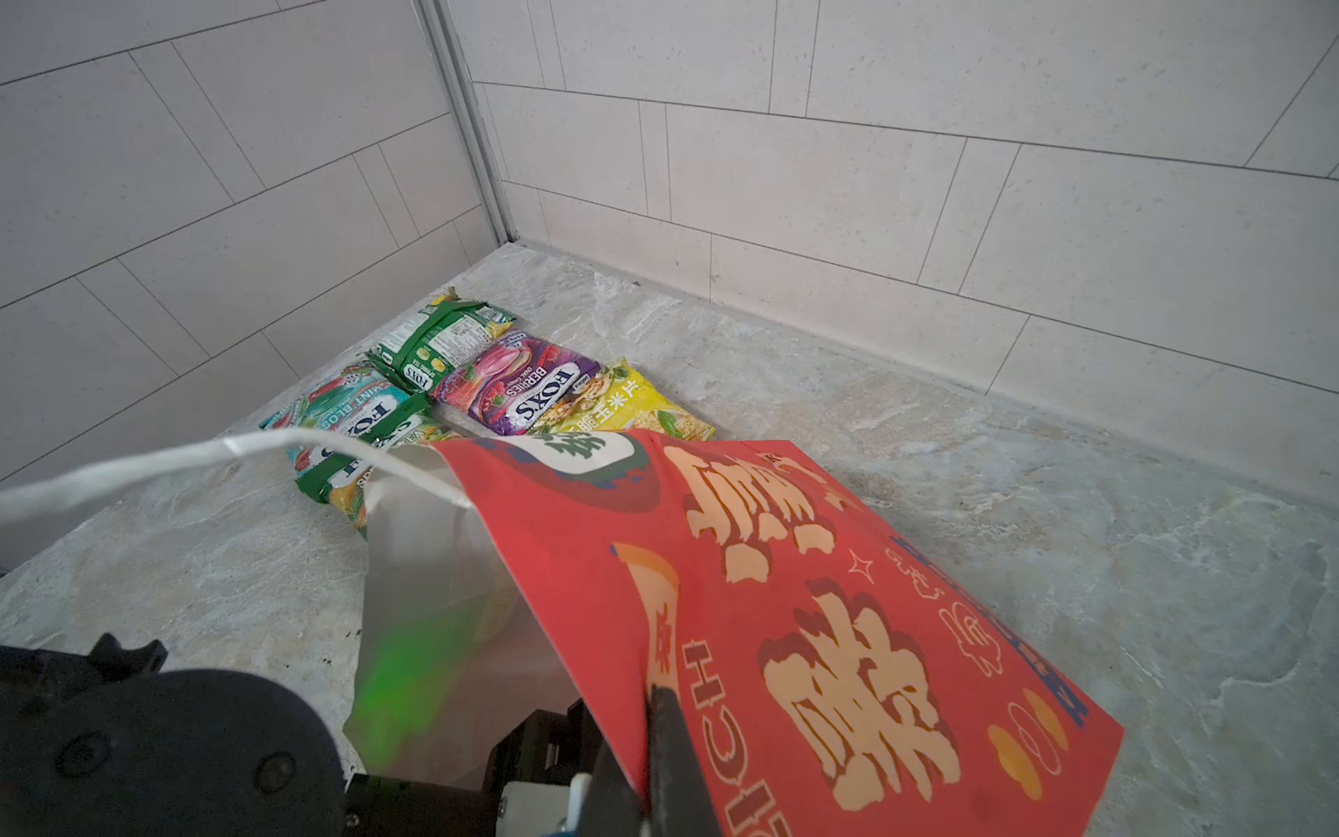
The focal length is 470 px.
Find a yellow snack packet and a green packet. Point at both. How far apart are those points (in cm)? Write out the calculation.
Yellow snack packet: pixel (621, 402), depth ≈ 45.6 cm
Green packet: pixel (448, 333), depth ≈ 58.8 cm
Gap across the image ≈ 24.2 cm
Depth gap = 58.8 − 45.6 = 13.2 cm
Straight-line distance = √(gap across the image² + depth gap²) = √(24.2² + 13.2²) = 27.6 cm
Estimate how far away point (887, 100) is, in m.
0.397
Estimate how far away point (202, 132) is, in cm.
50.9
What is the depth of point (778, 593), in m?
0.173
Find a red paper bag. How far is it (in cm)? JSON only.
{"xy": [722, 545], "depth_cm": 17.1}
